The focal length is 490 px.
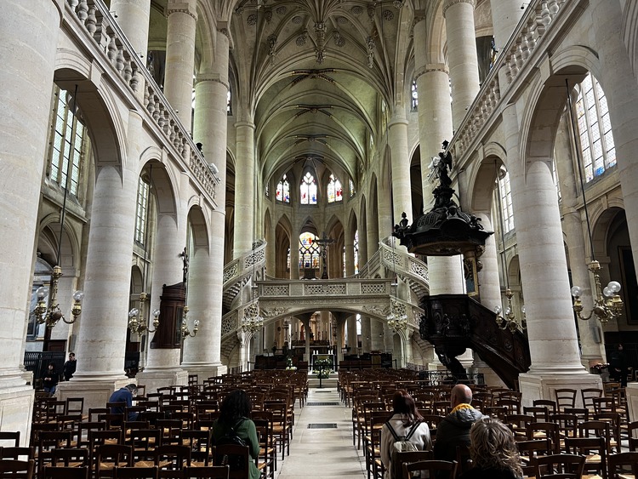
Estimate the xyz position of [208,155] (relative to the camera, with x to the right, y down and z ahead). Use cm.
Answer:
(-407, -311, 1809)

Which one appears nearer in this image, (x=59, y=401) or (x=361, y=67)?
(x=59, y=401)

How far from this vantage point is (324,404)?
14.7 metres

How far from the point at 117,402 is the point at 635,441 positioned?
626 centimetres

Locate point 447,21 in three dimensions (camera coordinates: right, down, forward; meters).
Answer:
(4.04, -6.87, 15.46)

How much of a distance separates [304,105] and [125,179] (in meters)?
27.6

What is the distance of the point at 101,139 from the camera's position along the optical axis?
9484 millimetres

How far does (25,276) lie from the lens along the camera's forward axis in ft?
19.2

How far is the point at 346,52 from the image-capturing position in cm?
2827

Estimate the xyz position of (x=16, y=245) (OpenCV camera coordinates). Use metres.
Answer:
(-3.52, 0.07, 5.70)

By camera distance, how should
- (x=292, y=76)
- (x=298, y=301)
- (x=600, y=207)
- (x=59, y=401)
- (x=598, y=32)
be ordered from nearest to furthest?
(x=598, y=32)
(x=59, y=401)
(x=600, y=207)
(x=298, y=301)
(x=292, y=76)

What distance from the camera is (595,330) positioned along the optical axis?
51.3 ft

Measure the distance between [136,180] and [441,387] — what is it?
7461 mm

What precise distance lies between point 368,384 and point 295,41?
22.2 meters

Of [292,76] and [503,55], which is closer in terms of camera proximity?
[503,55]

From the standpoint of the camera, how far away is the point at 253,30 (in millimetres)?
26141

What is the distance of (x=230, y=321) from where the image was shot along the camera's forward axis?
2302cm

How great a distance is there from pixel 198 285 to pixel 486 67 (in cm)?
1870

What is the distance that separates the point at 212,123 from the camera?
18250mm

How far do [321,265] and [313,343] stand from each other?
910 centimetres

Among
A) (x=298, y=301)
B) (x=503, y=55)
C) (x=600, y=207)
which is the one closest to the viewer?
(x=503, y=55)

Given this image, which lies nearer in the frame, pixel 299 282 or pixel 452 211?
pixel 452 211

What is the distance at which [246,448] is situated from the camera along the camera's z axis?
3461mm
